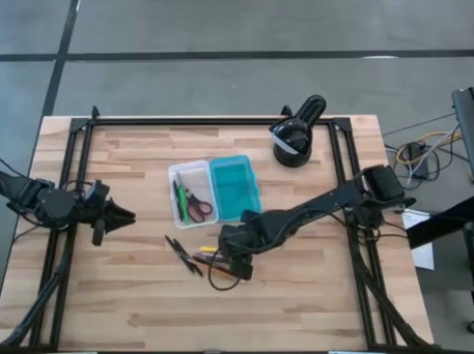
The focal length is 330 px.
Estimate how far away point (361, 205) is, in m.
0.68
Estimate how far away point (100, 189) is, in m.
0.77
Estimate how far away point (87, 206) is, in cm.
78.1
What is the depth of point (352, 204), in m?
0.65
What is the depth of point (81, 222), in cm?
79.4
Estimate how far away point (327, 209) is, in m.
0.68
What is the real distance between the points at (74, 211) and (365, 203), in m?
0.64
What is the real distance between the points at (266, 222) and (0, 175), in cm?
62.8
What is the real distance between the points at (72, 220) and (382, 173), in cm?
69.9
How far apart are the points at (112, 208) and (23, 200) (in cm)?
20.2
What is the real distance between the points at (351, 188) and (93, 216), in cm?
57.9
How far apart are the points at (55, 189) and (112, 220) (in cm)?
16.4
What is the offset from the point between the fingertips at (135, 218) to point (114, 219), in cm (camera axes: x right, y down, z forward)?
-4.4, -0.3, -3.6
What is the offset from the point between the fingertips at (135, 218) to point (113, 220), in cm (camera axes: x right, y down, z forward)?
-4.7, 0.0, -3.5
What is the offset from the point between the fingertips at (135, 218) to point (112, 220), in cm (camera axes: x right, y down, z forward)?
-4.9, 0.0, -3.6
